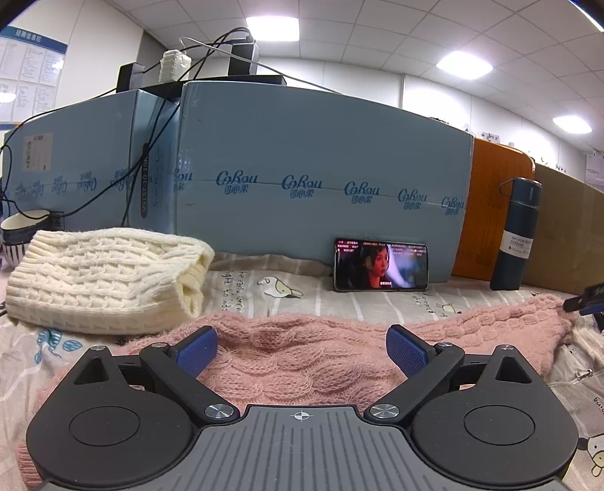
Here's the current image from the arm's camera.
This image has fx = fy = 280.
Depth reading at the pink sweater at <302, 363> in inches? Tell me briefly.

The camera is 6.9 in from the pink sweater at <302, 363>.

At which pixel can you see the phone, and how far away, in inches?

<381, 270>, 16.0 in

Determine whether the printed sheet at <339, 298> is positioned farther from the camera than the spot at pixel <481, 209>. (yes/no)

No.

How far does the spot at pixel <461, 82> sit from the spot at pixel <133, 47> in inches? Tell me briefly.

roughly 173.9 in

